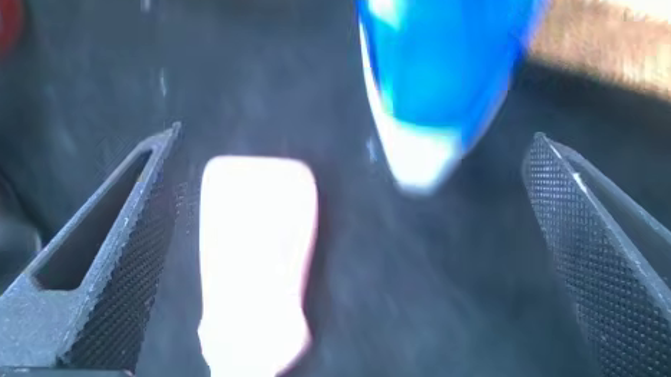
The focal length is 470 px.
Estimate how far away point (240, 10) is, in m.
0.26
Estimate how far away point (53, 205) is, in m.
0.27
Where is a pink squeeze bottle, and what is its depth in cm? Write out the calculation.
Position in the image: (258, 192)
Opposite edges: (203, 285), (305, 286)
Size in pixels = √((305 − 203)² + (286 − 285)²) = 102 px
True size ≈ 4.8 cm
Depth = focal length × true size / size in pixels = 470 × 4.8 / 102 = 22.1 cm
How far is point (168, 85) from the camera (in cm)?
25.9
